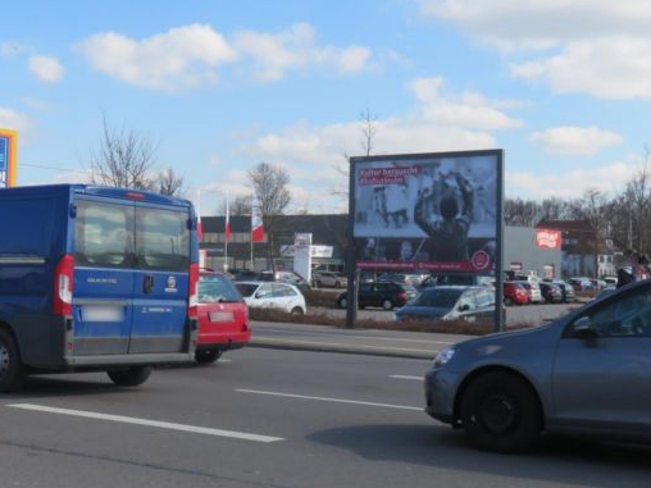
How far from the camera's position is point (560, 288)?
63102 mm

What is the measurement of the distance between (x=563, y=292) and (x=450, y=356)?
56.0 metres

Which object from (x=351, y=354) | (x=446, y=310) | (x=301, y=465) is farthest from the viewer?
(x=446, y=310)

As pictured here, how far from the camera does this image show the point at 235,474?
7.69m

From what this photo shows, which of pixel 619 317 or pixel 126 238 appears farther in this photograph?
pixel 126 238

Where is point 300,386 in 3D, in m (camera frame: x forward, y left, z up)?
(13.55, 0.33, -1.87)

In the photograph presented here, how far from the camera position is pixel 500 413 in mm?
8663

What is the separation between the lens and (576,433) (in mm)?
8362

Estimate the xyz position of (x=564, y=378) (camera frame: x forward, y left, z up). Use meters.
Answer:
(8.34, -1.92, -1.08)

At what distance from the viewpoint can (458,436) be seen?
31.4 ft

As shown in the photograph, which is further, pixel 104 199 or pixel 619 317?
pixel 104 199

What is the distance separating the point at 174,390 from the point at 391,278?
1670 inches

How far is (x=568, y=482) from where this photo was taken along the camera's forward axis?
7659mm

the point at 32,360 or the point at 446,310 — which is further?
the point at 446,310

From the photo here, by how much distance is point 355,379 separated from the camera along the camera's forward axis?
1460 cm

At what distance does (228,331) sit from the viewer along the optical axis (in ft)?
52.9

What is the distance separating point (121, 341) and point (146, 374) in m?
1.50

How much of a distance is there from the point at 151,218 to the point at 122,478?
5.14 meters

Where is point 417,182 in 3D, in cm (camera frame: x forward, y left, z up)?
(2807, -250, 168)

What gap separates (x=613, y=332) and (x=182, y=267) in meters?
5.85

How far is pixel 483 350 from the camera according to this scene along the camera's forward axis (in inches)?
345

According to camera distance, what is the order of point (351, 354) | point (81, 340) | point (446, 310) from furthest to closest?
point (446, 310), point (351, 354), point (81, 340)

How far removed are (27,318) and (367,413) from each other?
390 cm
